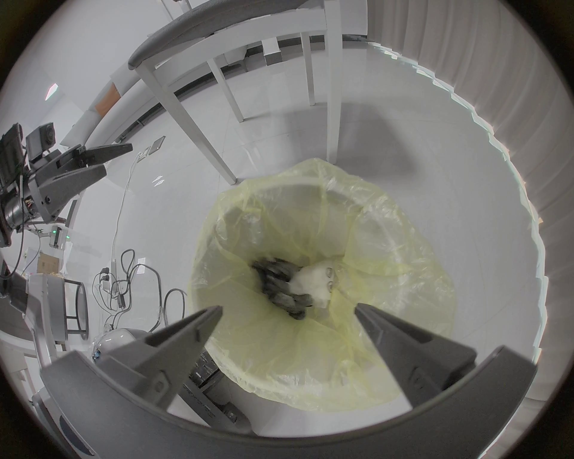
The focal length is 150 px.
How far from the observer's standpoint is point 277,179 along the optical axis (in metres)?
0.171

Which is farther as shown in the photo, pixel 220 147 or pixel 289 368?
pixel 220 147

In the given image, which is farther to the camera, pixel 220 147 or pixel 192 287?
pixel 220 147

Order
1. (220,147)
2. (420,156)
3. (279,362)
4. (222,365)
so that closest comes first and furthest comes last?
1. (222,365)
2. (279,362)
3. (420,156)
4. (220,147)

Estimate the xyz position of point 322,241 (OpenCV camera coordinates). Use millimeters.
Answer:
(54, 17, 233)

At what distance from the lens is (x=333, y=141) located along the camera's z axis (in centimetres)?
36.3

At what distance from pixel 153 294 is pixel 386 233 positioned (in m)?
0.688

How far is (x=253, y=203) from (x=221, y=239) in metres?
0.057

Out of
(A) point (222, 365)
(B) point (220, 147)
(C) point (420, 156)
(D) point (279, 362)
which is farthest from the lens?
(B) point (220, 147)

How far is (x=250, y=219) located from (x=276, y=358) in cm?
16.6

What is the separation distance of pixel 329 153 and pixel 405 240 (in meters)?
0.360

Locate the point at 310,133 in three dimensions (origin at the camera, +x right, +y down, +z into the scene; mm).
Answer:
(87, -352, 506)

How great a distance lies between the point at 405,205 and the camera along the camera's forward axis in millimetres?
364

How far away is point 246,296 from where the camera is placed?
0.206 meters

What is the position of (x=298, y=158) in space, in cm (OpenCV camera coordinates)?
(3.8, -23.4, 47.9)

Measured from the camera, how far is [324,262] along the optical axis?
0.962 ft

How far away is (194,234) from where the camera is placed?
1.524 feet

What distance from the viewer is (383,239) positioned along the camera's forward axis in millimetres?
139

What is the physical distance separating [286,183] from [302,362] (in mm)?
200

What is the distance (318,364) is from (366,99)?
901mm

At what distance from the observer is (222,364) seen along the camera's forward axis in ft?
0.380

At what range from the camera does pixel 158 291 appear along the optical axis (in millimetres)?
428

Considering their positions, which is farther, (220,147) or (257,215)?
(220,147)
